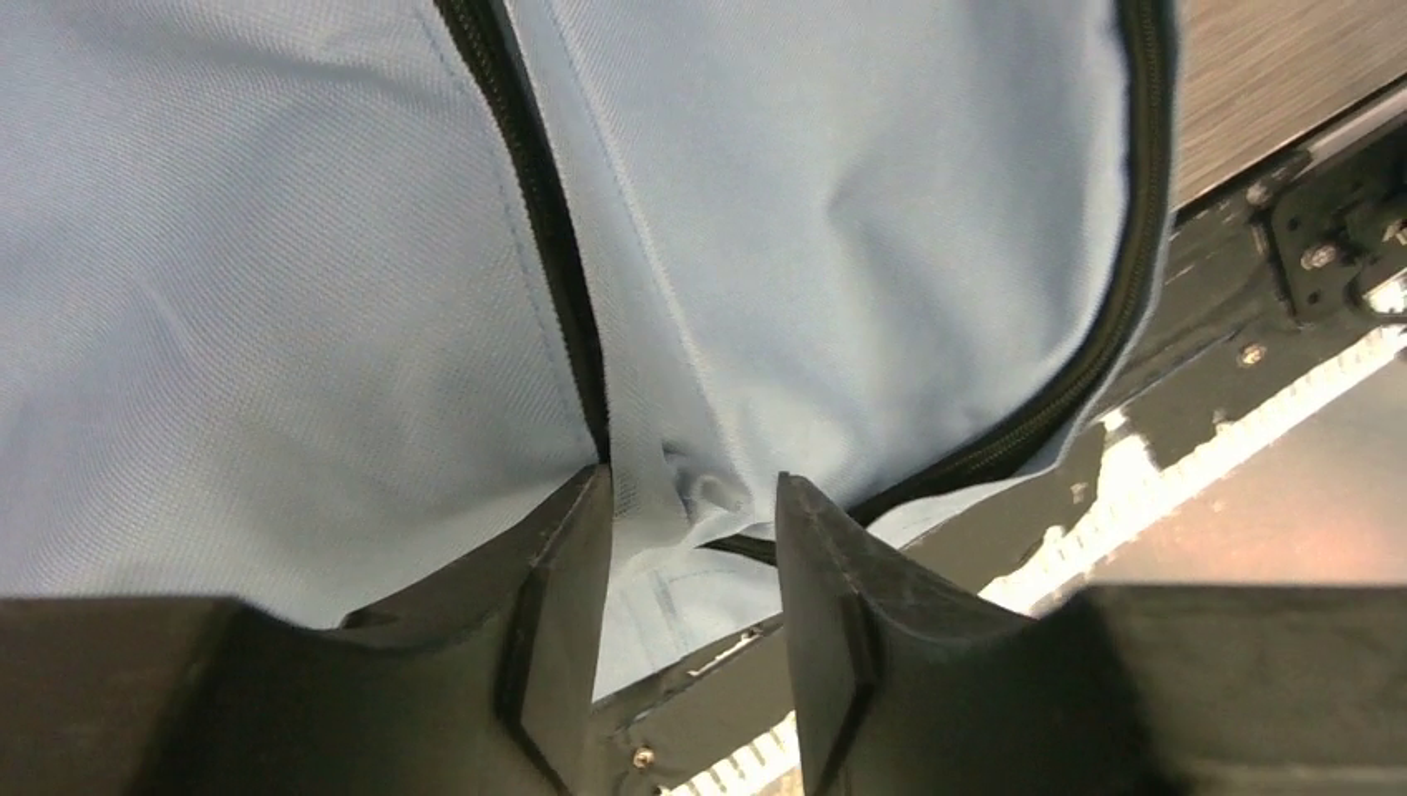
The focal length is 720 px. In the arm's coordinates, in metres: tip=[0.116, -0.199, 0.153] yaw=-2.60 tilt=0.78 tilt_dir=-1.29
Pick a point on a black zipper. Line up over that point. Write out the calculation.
Black zipper: pixel (1004, 448)
Where the gripper would land: (607, 404)
Offset right in the picture ≈ 0.119 m
Offset up in the picture ≈ -0.008 m
Picture right, in the arm's axes = (cos(yaw), sin(yaw)) = (cos(-2.60), sin(-2.60)) = (-0.857, -0.516)
Picture up, in the arm's axes = (-sin(yaw), cos(yaw)) = (0.516, -0.857)
Move = offset right * picture right + offset up * picture up = 0.119 * (-0.857, -0.516) + (-0.008) * (0.516, -0.857) = (-0.106, -0.055) m
Goal = tip + move = (0.116, -0.199) + (-0.106, -0.055) = (0.010, -0.254) m
Distance to move = sqrt((-0.106)^2 + (-0.055)^2) = 0.119 m
Lined up already (within 0.02 m)? 0.119 >= 0.02, so no
